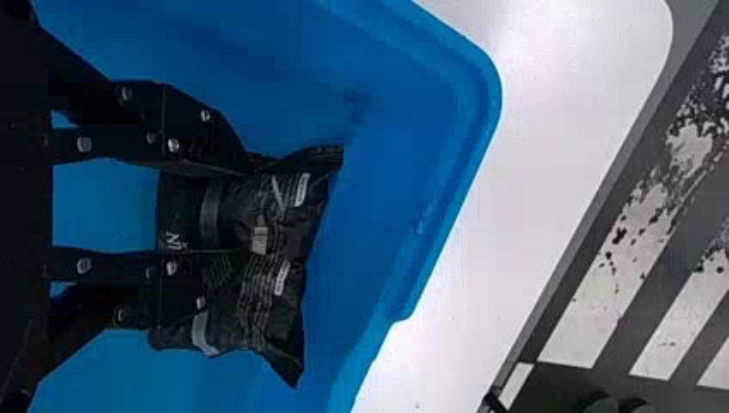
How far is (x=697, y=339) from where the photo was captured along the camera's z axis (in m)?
1.934

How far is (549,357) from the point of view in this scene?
62.19 inches

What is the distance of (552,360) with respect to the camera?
1.597m

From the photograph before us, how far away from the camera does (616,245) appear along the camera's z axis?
1487 mm

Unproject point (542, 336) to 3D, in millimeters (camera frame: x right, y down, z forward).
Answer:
(732, 542, 1524)

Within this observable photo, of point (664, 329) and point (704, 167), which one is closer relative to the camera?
point (704, 167)

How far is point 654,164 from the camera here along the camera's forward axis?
1405 mm

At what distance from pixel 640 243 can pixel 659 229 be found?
0.337 ft

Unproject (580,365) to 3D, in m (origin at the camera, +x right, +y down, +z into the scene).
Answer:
(0.977, 0.729, 1.672)

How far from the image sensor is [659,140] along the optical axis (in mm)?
1373

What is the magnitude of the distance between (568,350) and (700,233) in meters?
0.793

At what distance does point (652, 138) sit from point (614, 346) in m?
0.979

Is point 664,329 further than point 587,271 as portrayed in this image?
Yes

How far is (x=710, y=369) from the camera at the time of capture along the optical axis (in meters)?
2.084

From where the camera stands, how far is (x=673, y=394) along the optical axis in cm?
204.9

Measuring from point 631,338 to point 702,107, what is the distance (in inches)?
41.51
